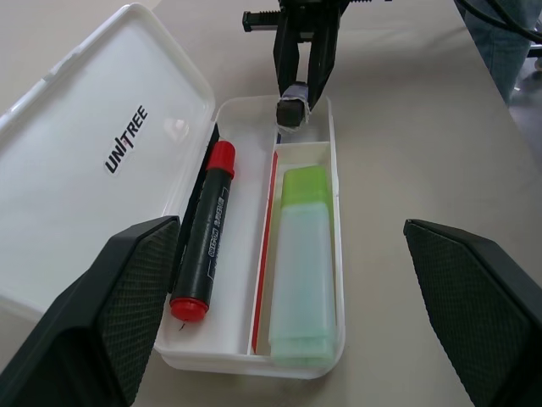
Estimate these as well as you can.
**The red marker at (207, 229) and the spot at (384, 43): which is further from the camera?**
spot at (384, 43)

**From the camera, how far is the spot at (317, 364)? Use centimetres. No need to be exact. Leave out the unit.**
13

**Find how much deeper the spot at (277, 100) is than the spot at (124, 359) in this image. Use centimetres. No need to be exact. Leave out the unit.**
19

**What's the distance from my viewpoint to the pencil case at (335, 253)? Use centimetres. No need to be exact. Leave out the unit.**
16

